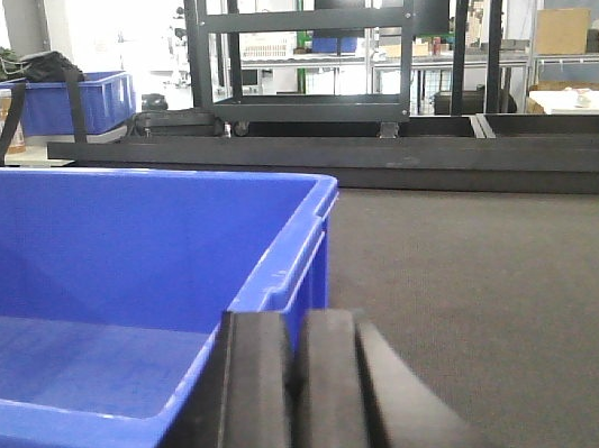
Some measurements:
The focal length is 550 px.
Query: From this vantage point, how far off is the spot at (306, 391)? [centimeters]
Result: 8.9 centimeters
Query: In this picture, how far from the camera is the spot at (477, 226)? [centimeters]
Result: 85.4 centimeters
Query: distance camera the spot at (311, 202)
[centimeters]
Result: 43.2 centimeters
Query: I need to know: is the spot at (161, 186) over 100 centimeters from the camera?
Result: no
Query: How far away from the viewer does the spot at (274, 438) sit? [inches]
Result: 3.1 inches
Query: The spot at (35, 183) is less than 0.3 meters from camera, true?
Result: no
